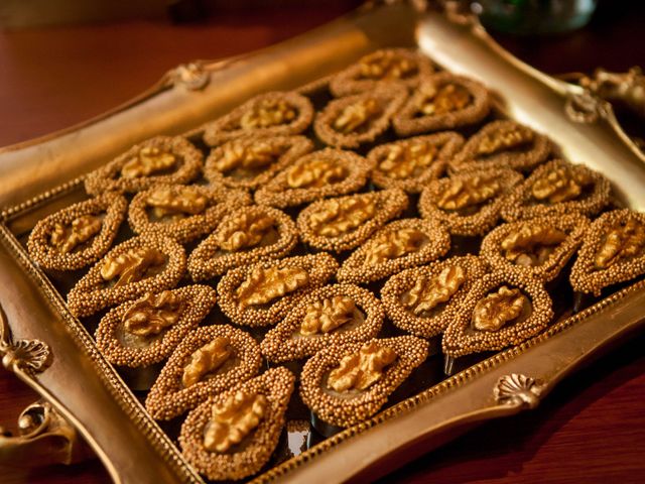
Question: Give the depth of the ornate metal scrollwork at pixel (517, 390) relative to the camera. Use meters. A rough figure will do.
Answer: ~0.43 m

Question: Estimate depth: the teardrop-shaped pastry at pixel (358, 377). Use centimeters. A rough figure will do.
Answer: ~44 cm

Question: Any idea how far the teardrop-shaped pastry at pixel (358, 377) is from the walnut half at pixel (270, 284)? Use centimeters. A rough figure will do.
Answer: ~6 cm

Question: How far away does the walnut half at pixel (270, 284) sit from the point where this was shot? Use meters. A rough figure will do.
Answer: ~0.47 m

